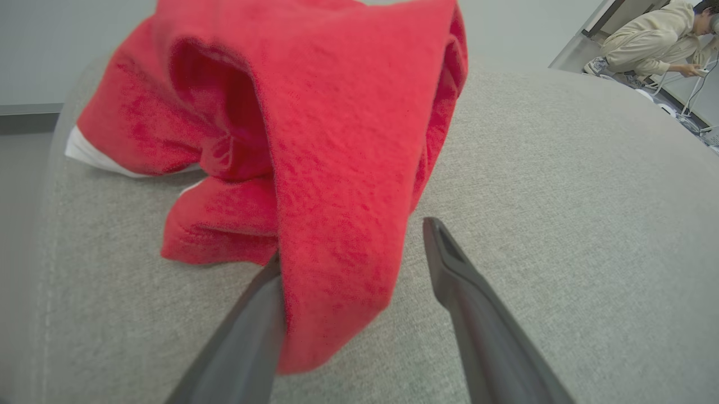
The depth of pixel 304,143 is 2.8 in.
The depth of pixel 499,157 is 8.8 in.
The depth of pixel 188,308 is 4.5 in.
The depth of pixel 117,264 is 4.8 in.
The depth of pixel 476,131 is 9.4 in.
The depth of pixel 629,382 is 5.6 in.
